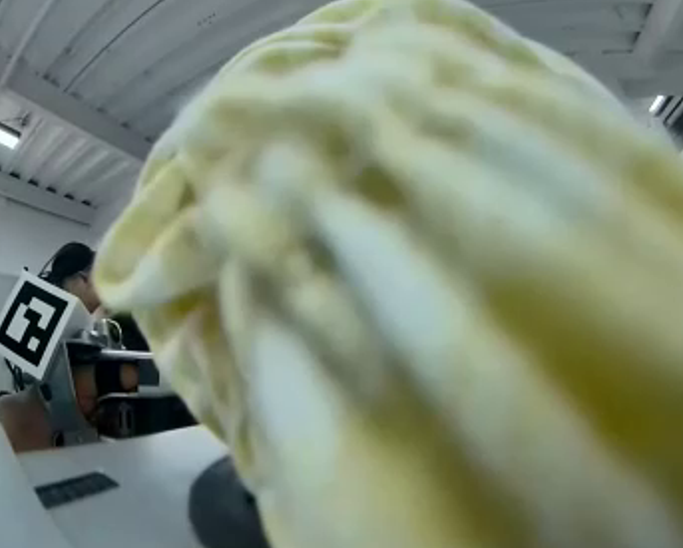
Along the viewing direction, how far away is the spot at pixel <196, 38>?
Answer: 141.7 cm
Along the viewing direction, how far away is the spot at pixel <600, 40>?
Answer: 112.9 cm
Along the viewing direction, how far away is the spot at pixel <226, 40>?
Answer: 145.0 cm
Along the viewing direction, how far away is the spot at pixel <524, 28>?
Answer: 121.8 cm
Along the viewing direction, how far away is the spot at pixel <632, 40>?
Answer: 102.9 cm
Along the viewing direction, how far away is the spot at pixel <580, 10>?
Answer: 98.7 cm
